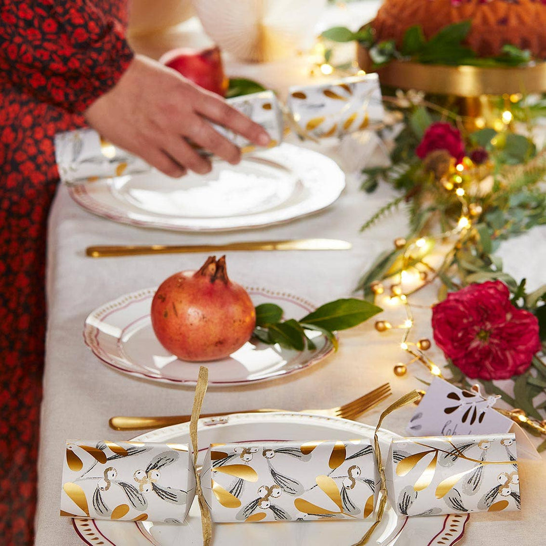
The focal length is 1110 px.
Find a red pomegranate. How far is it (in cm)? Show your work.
Location: (202, 314)
Edge pixels: (151, 317), (254, 309)
Size in pixels = sqrt((254 - 151)^2 + (317 - 309)^2) = 103 px
Actual size ≈ 7.5 cm
Distance from the camera = focal length * actual size / size in pixels = 1110 * 7.5 / 103 = 80.8 cm
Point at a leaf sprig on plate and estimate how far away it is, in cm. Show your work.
Location: (311, 322)
Edge pixels: (254, 332), (381, 310)
Size in pixels = sqrt((381 - 254)^2 + (332 - 310)^2) = 129 px
Actual size ≈ 9.9 cm
Distance from the camera = focal length * actual size / size in pixels = 1110 * 9.9 / 129 = 85.2 cm
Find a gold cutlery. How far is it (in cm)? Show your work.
Location: (333, 411)
Edge pixels: (110, 424), (390, 394)
Size in pixels = sqrt((390 - 110)^2 + (424 - 394)^2) = 282 px
Actual size ≈ 19.8 cm
Distance from the camera = focal length * actual size / size in pixels = 1110 * 19.8 / 282 = 77.9 cm
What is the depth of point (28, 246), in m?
1.19
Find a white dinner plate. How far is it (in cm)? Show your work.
Location: (219, 191)
Edge pixels: (77, 202), (344, 181)
Size in pixels = sqrt((344 - 77)^2 + (202 - 181)^2) = 268 px
Actual size ≈ 27.6 cm
Distance from the camera = focal length * actual size / size in pixels = 1110 * 27.6 / 268 = 114.3 cm
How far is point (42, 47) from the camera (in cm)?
104.3
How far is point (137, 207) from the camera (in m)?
1.10
